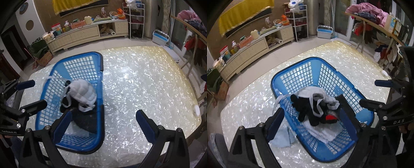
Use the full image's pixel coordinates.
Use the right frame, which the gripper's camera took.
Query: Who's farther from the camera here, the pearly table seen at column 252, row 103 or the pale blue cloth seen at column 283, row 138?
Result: pearly table
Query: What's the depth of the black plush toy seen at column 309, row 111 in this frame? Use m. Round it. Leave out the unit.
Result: 0.22
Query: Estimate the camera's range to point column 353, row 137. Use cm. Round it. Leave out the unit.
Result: 6
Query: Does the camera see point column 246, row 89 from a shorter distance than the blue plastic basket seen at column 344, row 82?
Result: no
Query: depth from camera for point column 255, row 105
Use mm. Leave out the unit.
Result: 305
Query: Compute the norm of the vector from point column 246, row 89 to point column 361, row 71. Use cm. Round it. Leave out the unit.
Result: 71
